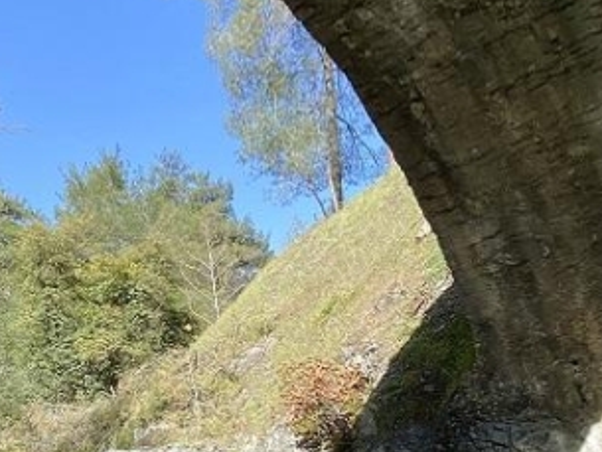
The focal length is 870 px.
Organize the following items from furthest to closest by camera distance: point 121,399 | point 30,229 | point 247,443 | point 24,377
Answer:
point 30,229, point 24,377, point 121,399, point 247,443

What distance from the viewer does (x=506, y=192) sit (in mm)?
5807

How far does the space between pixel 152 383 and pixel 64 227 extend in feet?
39.0

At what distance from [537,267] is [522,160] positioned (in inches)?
31.9

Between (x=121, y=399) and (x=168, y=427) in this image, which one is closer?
(x=168, y=427)

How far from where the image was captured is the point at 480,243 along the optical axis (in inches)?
242

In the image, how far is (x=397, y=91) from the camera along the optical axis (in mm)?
5596

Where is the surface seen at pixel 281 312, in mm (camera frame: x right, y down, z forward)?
(-310, 1307, 12889)

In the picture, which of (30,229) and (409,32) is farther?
(30,229)

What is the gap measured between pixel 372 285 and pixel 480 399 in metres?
4.43

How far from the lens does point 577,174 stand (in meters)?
5.54

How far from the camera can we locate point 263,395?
33.7 ft

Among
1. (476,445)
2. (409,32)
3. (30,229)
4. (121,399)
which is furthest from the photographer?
(30,229)

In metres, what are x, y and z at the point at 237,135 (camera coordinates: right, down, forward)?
(-1.61, -2.19, 21.91)

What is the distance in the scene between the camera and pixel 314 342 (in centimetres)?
1078

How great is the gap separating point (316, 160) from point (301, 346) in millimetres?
10910

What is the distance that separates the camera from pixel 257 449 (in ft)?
30.4

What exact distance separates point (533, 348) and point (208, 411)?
568 cm

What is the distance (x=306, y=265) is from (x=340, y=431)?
6.39 meters

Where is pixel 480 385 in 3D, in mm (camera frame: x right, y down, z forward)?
(1401, 1271, 6894)

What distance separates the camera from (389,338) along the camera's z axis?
30.3 feet

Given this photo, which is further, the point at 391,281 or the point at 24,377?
the point at 24,377

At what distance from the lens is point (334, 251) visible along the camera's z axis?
1424cm
